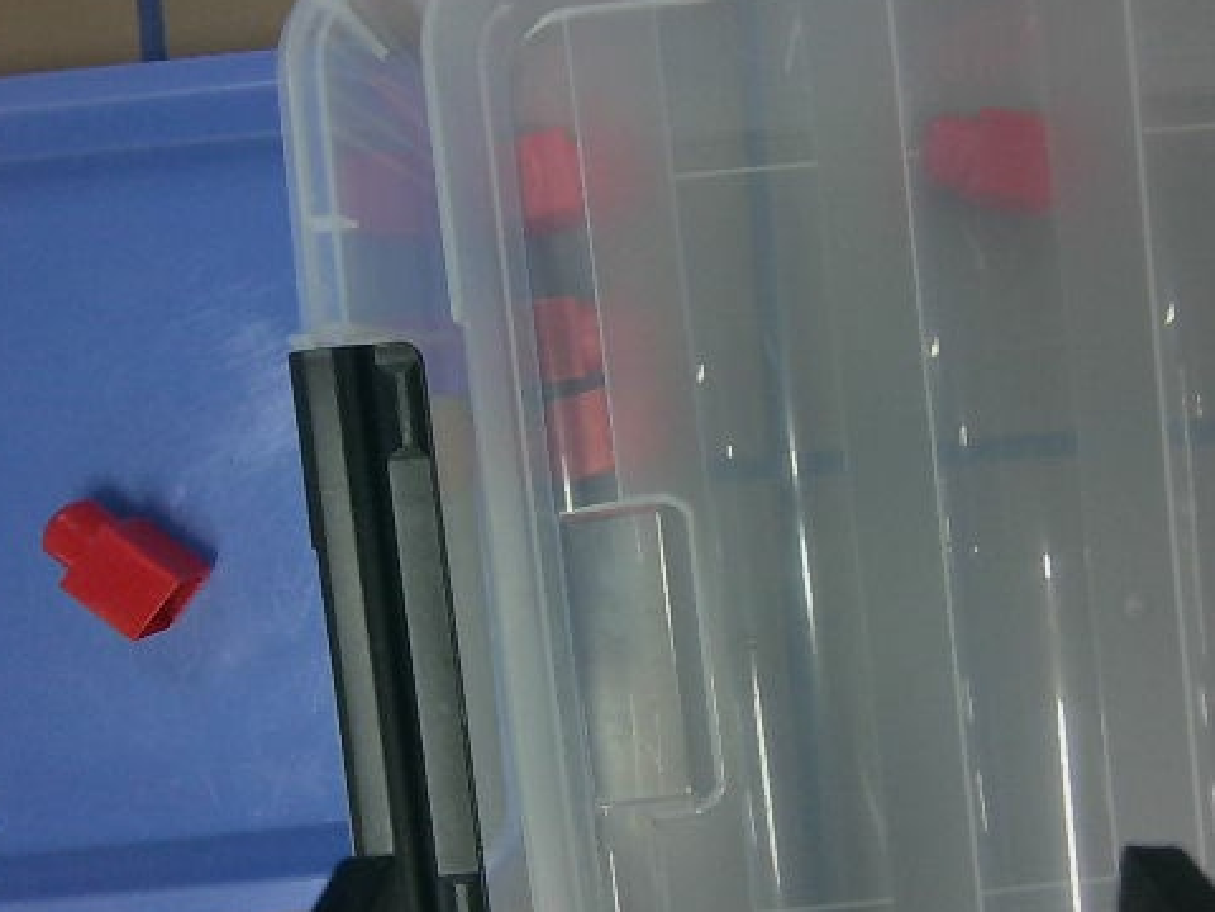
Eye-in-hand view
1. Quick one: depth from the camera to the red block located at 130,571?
451 millimeters
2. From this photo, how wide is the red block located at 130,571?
39 millimeters
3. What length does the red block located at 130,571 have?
59 millimeters
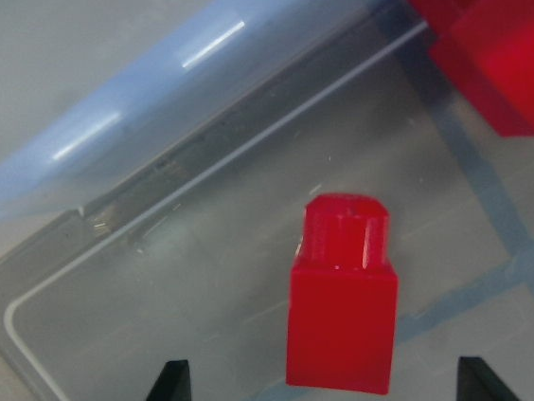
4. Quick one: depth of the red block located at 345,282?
126 millimeters
